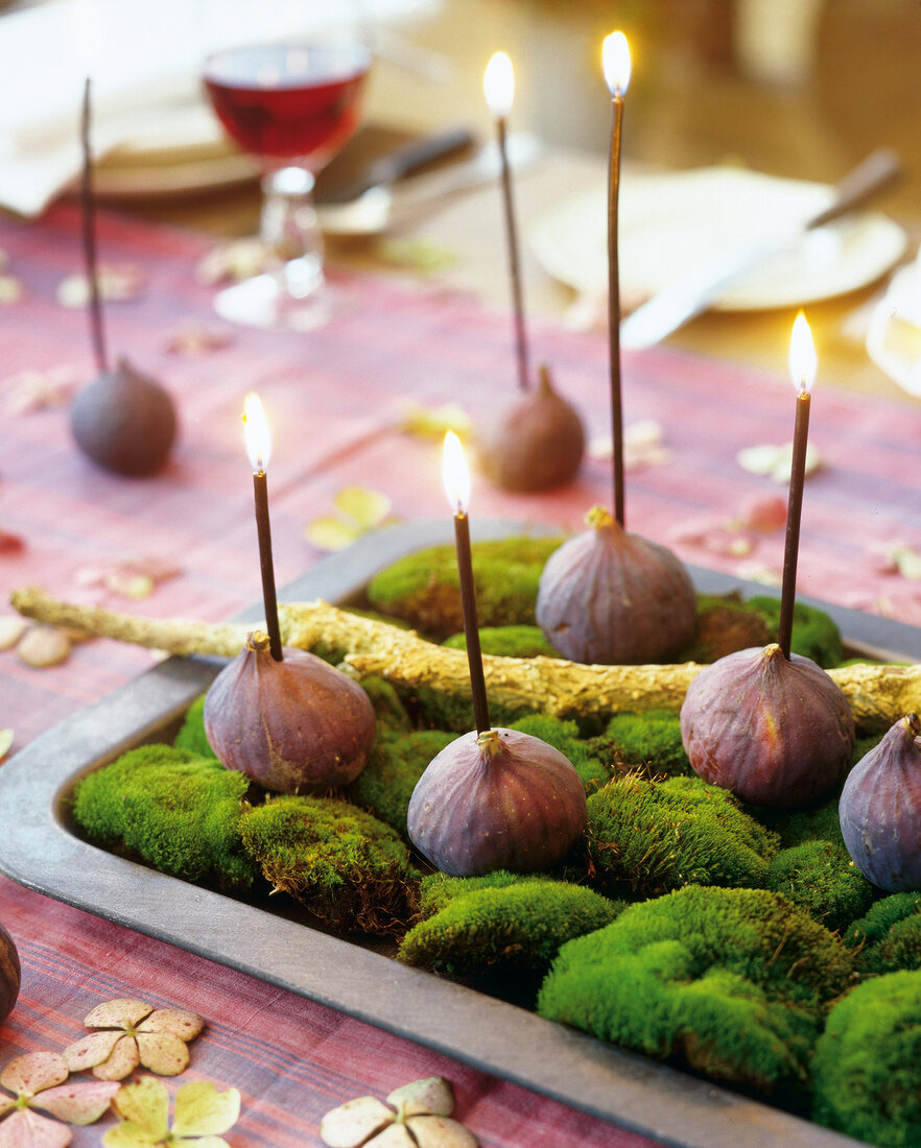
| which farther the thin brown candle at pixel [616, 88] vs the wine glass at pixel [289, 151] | the wine glass |
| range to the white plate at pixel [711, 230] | 103 centimetres |
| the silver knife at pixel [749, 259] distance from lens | 97 centimetres |
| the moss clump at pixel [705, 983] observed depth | 55 centimetres |
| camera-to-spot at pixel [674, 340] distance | 98 centimetres |
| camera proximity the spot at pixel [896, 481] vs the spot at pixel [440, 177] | the spot at pixel [896, 481] |
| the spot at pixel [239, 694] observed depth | 63 centimetres |
